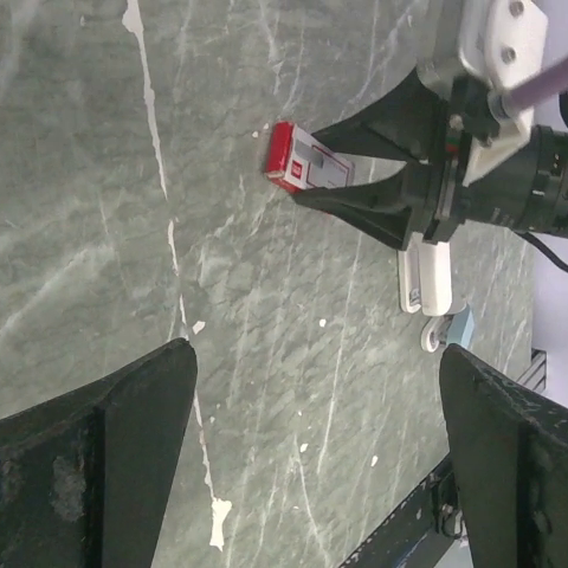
How much left-right adjustment before the fingers are lined up with the red-and-white box near <307, 166>? No need to be exact.
left 15 mm
How far must you still advance to be level with the red-and-white box near <307, 166>?
A. 50 mm
B. 25 mm
C. 98 mm
D. 192 mm
D
